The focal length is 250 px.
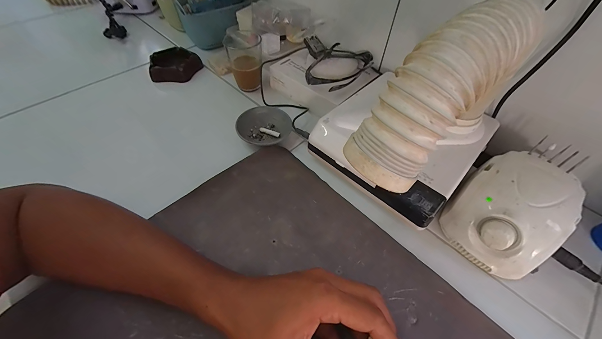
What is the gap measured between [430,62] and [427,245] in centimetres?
24.3

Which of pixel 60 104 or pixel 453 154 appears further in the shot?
pixel 60 104

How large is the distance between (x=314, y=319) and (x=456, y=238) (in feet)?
0.67

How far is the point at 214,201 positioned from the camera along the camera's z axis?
350mm

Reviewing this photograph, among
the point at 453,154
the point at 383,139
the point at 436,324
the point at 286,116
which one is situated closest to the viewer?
the point at 383,139

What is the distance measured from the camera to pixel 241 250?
31.0 cm

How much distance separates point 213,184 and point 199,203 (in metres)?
0.03

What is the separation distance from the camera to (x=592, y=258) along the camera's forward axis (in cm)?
32.0

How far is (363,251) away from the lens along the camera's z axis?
0.31m

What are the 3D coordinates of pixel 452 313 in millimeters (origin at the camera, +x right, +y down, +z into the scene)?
(162, 155, 273)

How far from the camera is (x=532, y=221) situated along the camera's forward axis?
265 mm

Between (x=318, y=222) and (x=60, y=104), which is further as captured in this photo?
(x=60, y=104)

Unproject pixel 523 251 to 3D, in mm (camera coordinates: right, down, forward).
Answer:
(235, 86, 269)

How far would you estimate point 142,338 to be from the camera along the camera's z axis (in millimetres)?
255

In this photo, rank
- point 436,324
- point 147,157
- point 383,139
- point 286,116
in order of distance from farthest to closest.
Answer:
1. point 147,157
2. point 286,116
3. point 436,324
4. point 383,139

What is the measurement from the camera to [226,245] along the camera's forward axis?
0.31m

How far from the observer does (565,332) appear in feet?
0.88

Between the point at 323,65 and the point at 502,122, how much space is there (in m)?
0.30

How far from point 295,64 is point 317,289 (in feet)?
1.34

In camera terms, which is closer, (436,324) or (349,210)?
(436,324)

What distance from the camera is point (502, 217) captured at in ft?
0.89

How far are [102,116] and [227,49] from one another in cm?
37.9

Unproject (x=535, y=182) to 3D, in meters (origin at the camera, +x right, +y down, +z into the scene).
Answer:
(0.261, 0.015, 0.284)
